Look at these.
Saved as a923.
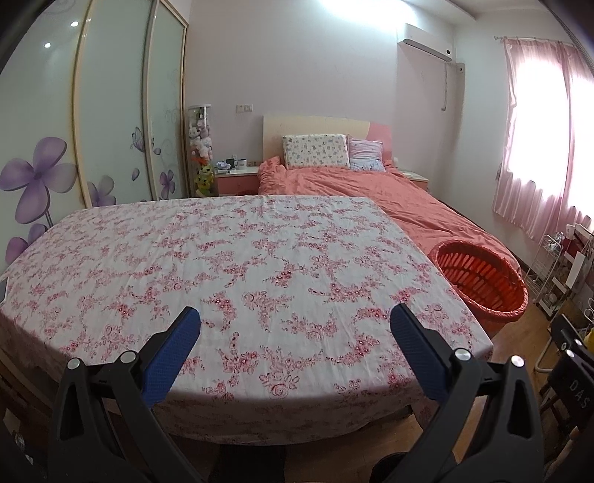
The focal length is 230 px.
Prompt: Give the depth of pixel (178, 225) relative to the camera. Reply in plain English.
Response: Estimated at 0.49 m.

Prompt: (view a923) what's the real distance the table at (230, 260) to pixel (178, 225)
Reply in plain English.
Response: Approximately 0.21 m.

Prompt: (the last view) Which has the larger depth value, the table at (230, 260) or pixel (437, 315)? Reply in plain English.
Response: My answer is the table at (230, 260).

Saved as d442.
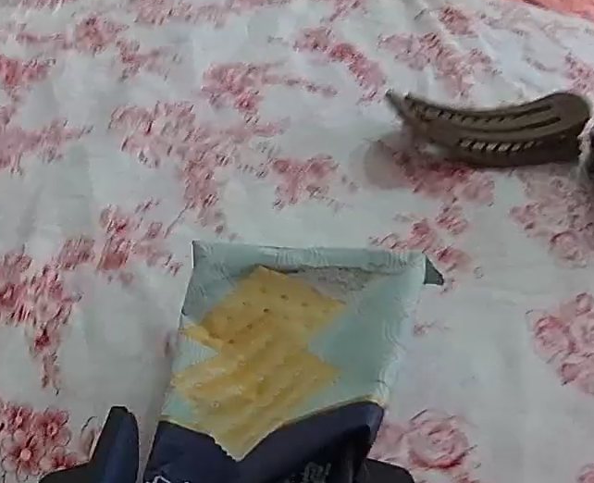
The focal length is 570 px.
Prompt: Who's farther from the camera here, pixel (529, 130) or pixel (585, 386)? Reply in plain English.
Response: The more distant is pixel (529, 130).

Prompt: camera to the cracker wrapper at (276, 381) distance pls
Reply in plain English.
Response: About 0.10 m from the camera.

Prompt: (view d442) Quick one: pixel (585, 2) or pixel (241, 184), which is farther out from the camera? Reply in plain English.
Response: The farther one is pixel (585, 2).

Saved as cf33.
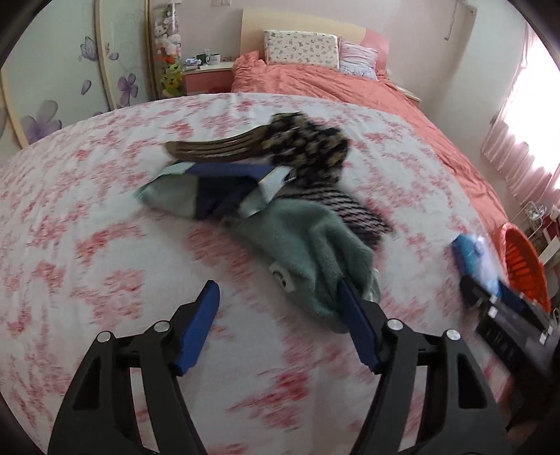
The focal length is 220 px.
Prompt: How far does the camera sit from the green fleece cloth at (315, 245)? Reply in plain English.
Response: The depth is 0.12 m.

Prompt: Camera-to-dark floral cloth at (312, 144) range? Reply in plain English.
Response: Roughly 0.14 m.

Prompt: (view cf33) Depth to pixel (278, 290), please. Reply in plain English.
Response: Roughly 0.13 m.

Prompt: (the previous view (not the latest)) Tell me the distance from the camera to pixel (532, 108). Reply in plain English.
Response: The camera is 0.24 m from pixel (532, 108).

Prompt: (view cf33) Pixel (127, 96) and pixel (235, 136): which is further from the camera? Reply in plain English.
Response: Pixel (127, 96) is the farther one.

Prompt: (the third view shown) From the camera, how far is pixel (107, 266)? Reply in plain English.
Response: That's 0.12 m.

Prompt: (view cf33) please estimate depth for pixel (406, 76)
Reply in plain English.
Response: It's 1.78 m away.

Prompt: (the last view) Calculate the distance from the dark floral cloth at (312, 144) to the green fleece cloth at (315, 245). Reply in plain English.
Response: Roughly 0.07 m.

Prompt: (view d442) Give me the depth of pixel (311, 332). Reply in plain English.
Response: It's about 0.10 m away.

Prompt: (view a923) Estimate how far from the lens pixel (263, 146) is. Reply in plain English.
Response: Close to 2.30 m.

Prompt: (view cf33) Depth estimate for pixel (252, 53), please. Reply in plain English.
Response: 1.36 m, roughly.

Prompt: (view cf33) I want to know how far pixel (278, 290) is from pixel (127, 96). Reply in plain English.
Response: It comes to 1.88 m.

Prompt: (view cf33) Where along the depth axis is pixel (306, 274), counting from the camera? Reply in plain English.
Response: That's 0.11 m.

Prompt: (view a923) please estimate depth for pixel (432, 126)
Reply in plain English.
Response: I'd say 2.39 m.

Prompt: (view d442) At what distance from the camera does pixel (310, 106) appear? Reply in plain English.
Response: Around 0.23 m.

